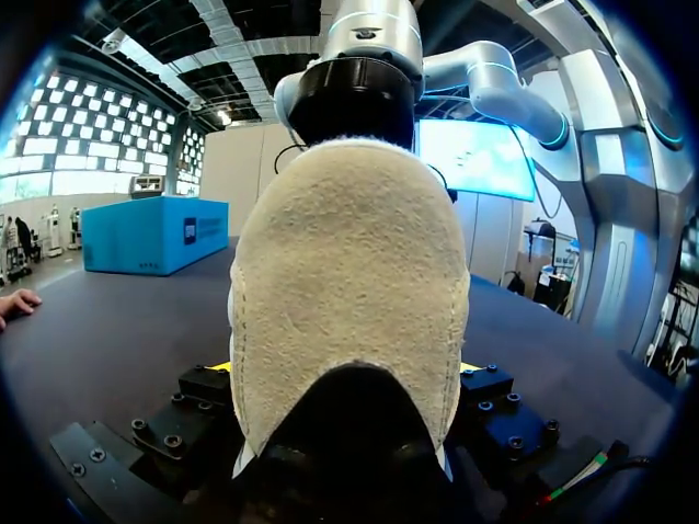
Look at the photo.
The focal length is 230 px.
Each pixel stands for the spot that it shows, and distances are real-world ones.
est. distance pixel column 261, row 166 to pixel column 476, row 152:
2.10m
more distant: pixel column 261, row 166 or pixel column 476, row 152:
Pixel column 261, row 166
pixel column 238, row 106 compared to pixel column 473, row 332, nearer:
Pixel column 473, row 332
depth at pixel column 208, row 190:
2.26m
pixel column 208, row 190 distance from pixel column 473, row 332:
2.86m
